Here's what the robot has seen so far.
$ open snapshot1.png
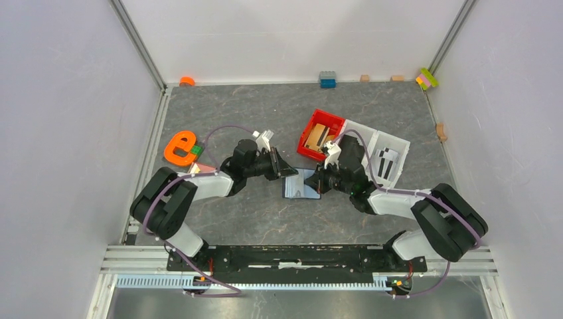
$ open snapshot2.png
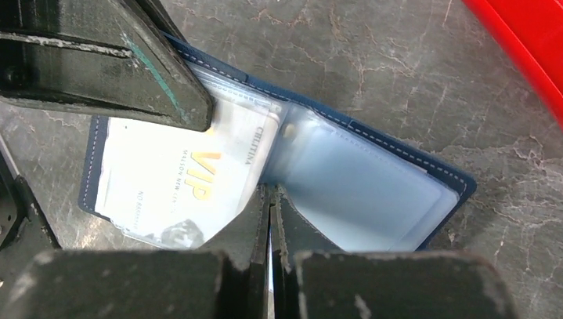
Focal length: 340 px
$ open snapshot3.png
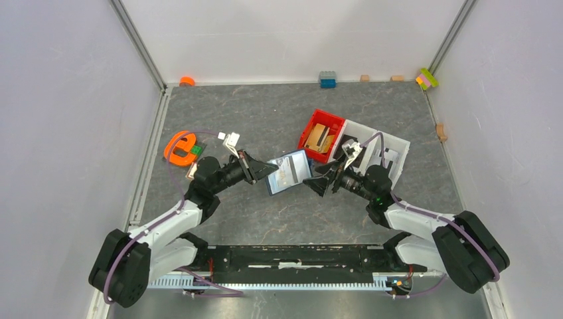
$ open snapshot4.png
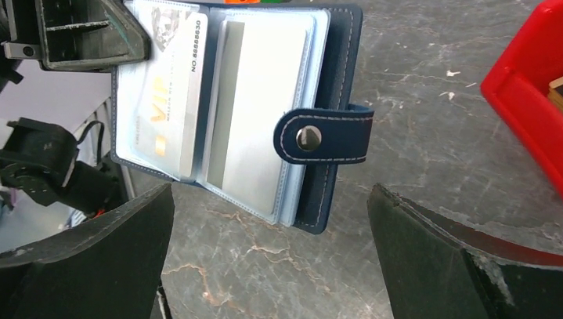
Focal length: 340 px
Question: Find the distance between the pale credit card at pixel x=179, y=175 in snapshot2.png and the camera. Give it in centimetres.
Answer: 14.4

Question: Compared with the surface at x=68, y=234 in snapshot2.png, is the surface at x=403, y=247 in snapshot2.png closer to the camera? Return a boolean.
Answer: True

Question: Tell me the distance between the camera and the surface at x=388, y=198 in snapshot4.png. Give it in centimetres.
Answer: 12.6

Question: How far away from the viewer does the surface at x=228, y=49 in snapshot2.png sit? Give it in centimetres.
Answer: 25.1

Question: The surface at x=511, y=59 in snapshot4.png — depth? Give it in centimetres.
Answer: 22.3

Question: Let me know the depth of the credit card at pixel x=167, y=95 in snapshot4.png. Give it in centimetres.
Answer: 18.1

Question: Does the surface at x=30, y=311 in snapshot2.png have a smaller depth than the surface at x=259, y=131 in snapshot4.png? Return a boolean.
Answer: True

